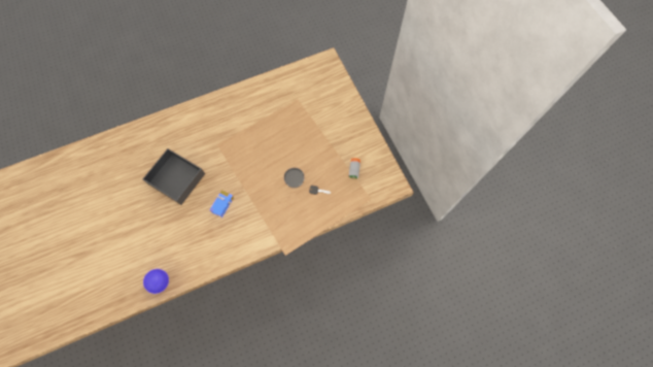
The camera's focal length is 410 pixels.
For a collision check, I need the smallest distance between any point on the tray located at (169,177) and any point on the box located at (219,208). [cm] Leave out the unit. 7.3
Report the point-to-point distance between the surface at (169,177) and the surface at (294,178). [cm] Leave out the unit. 33.0
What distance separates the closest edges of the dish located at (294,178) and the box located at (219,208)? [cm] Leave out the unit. 13.6
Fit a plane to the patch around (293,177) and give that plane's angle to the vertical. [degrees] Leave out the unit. 88
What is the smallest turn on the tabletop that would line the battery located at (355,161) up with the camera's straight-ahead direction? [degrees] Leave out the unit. 8
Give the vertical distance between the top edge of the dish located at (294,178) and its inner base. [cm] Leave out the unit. 1.3
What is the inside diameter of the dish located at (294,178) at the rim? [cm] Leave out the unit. 5.2
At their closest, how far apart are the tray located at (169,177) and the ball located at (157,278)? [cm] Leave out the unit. 16.6
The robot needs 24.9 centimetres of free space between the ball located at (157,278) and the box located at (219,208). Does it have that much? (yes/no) No.
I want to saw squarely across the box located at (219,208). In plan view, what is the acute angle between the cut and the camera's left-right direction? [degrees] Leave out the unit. 26
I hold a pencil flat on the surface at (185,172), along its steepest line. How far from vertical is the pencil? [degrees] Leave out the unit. 90
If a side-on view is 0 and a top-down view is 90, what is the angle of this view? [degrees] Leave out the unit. 70
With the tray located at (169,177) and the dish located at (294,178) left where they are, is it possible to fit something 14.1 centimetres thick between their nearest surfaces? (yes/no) Yes.
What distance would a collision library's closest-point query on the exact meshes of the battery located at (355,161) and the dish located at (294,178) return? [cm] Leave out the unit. 11.5
